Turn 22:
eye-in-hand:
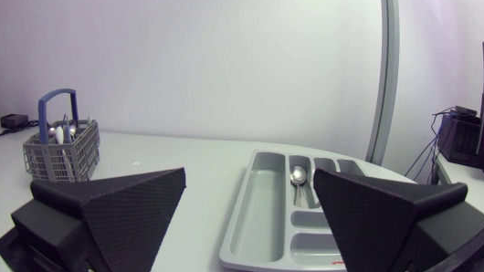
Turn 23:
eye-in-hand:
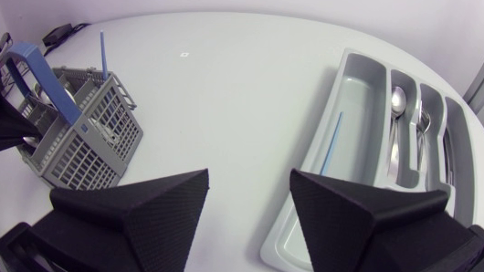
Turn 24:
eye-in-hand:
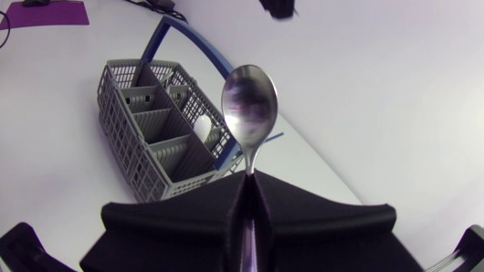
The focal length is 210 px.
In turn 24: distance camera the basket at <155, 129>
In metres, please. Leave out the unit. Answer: 0.288
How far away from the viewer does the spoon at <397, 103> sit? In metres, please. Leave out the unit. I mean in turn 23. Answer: 0.282
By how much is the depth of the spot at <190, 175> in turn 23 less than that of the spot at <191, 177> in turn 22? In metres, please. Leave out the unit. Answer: 0.403
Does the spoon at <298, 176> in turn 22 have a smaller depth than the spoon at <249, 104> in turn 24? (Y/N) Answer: N
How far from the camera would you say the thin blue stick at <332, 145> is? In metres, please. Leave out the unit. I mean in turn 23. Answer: 0.267
